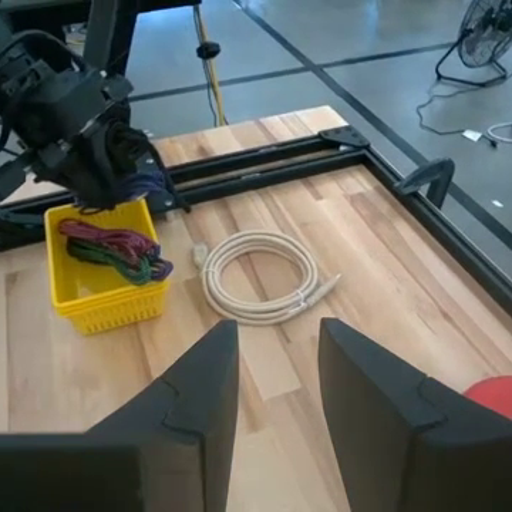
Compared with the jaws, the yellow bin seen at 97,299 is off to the left.
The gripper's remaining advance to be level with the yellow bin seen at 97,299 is 12 inches.
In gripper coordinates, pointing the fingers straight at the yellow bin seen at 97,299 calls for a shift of 6 inches to the left and 5 inches down.
